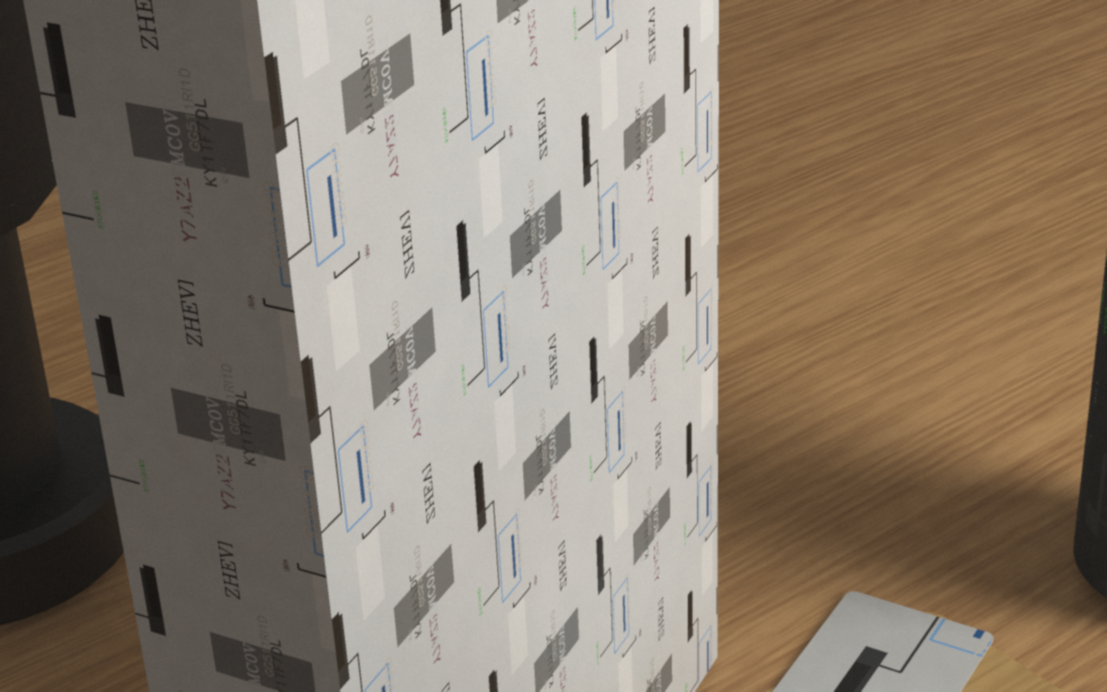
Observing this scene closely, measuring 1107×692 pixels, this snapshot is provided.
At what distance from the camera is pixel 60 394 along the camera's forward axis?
84.4cm

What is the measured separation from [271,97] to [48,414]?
1.273 ft

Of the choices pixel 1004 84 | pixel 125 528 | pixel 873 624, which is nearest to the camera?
pixel 125 528

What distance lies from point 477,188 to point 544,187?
0.115ft

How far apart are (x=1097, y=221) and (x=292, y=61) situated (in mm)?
654

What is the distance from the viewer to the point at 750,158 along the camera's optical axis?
1.02 meters

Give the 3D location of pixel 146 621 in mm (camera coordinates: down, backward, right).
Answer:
(62, -451, -92)

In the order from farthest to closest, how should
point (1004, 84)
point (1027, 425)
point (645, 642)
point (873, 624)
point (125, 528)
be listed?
point (1004, 84) > point (1027, 425) > point (873, 624) > point (645, 642) > point (125, 528)

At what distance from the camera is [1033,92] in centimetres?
107.9

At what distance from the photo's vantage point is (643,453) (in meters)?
0.57

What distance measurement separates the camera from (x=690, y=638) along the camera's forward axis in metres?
0.64

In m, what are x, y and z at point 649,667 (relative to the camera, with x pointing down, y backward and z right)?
(0.099, -0.613, 0.030)

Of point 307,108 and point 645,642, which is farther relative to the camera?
point 645,642

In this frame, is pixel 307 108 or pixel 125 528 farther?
pixel 125 528

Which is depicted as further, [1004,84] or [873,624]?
[1004,84]

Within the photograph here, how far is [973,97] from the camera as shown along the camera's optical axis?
107.6cm

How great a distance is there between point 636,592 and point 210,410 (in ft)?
0.70

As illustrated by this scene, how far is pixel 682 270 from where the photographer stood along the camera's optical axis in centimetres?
57.1

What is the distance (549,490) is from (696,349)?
0.323 feet

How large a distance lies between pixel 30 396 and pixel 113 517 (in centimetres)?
5.5

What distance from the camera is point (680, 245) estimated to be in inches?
22.26

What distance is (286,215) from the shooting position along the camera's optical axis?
1.230 ft

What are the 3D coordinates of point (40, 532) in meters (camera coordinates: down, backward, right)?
(0.065, -0.697, -0.180)
